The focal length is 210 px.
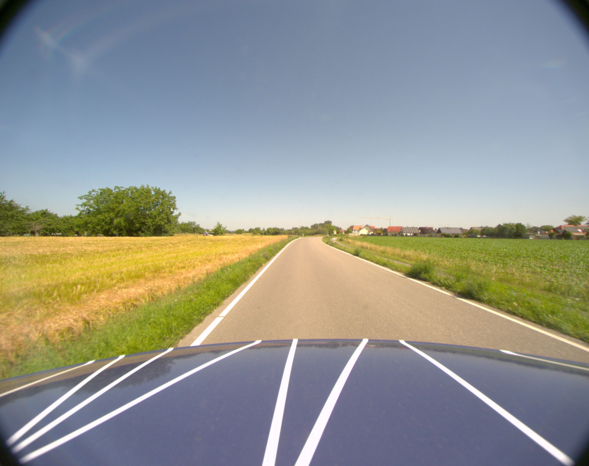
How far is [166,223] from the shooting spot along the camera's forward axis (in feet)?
133

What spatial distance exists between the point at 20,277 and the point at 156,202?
118 ft

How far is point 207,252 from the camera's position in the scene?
2100 centimetres

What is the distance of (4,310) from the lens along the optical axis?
4.57 meters

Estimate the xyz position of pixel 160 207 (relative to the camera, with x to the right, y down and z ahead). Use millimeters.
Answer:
(-25419, -4716, 39450)

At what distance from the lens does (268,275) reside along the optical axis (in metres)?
8.25

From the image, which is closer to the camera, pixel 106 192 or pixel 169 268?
pixel 169 268

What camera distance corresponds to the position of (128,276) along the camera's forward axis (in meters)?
8.33

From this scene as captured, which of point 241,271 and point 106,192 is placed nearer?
point 241,271

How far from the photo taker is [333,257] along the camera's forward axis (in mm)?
14672

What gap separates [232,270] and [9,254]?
65.0ft

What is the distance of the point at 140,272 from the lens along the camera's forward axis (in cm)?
931

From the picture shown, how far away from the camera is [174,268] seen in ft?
32.3

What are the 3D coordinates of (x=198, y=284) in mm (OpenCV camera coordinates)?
(-3295, 1768, 7096)

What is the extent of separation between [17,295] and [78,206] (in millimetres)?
44130

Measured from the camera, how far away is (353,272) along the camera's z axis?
9079 millimetres

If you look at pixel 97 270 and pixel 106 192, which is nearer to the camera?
pixel 97 270

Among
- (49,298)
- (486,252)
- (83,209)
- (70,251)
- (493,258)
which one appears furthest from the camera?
(83,209)

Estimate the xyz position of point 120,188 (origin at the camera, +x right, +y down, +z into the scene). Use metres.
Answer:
(-32.38, -8.18, 38.87)

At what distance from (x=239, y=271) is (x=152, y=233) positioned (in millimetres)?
40957

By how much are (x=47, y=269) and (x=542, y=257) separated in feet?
129

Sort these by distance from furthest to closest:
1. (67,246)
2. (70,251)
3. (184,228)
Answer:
(184,228)
(67,246)
(70,251)

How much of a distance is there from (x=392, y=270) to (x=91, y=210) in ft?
168
